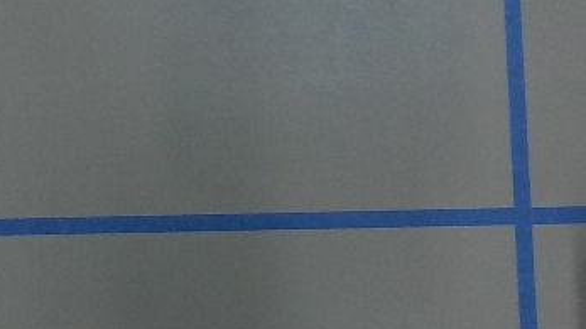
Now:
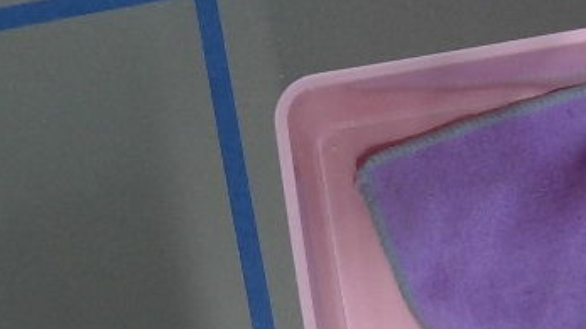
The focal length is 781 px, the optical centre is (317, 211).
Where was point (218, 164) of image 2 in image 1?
out of view
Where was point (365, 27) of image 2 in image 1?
out of view
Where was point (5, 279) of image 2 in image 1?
out of view
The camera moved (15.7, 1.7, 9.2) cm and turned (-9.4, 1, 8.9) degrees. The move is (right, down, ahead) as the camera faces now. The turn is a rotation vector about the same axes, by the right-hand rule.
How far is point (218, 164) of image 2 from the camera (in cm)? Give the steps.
Match in image 1: out of view, so can't triangulate
Depth by eye ≈ 35.8 cm
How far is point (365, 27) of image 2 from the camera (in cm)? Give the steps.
Match in image 1: out of view, so can't triangulate
Depth by eye ≈ 35.4 cm
